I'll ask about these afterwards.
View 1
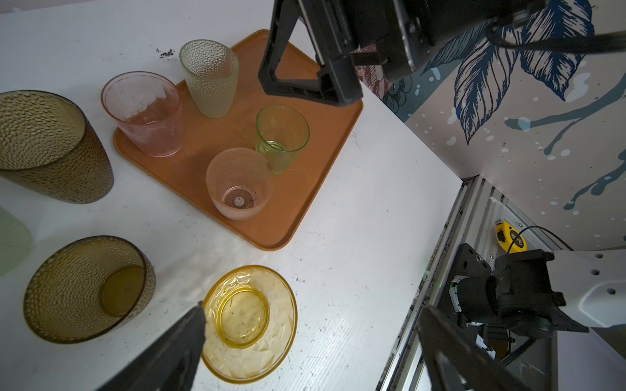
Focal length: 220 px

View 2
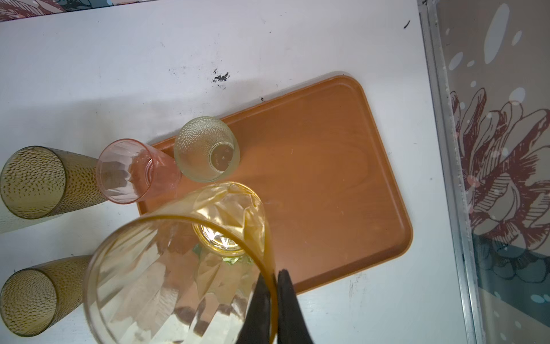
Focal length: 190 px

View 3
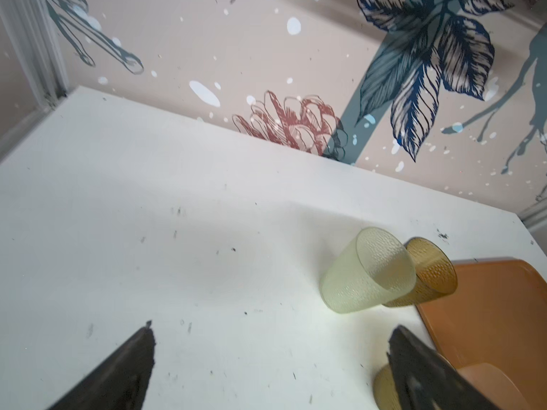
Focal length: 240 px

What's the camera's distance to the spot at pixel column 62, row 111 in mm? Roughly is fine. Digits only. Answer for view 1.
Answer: 212
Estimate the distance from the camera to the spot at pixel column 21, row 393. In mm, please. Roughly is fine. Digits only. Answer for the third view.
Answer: 213
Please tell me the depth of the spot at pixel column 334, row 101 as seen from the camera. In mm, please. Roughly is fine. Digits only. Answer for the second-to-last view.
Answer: 303
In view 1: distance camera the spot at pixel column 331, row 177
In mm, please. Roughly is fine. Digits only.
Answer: 391
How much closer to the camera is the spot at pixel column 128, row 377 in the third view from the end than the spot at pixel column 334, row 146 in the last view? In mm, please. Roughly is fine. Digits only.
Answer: 498
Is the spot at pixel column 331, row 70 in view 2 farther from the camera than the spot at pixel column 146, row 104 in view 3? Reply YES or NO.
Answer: NO
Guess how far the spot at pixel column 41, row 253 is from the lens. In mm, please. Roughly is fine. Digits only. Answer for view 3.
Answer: 275
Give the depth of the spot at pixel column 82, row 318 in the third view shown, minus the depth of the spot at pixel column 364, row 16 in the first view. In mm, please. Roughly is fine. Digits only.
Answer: 156
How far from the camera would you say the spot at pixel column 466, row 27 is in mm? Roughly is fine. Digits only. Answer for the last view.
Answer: 394
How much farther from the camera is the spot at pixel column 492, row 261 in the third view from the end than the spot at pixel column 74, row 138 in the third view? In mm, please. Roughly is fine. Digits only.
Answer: 64
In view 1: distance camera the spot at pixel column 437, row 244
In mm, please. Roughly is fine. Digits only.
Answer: 423
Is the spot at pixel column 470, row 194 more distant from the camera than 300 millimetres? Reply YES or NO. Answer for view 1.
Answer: YES
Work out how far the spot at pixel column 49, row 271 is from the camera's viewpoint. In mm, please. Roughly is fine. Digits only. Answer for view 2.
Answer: 231
